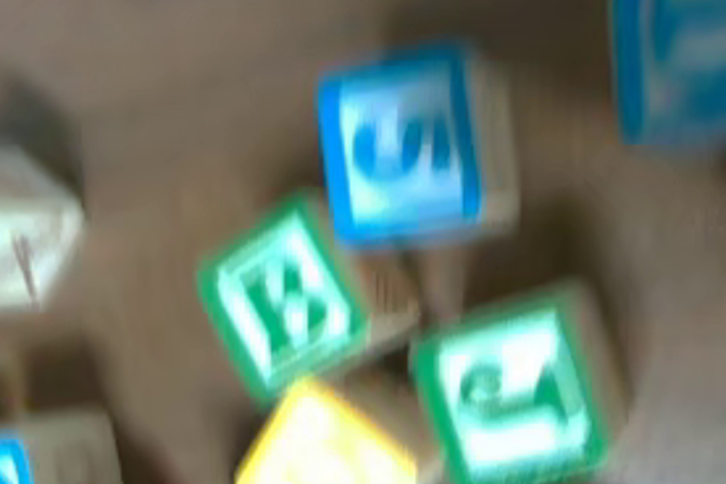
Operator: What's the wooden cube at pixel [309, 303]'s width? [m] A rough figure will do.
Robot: 0.03 metres
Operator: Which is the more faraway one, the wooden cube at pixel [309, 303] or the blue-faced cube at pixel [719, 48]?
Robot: the wooden cube
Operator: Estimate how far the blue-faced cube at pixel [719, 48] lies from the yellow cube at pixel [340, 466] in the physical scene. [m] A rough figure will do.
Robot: 0.10 metres
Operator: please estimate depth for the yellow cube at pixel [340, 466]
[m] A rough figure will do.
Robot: 0.16 metres
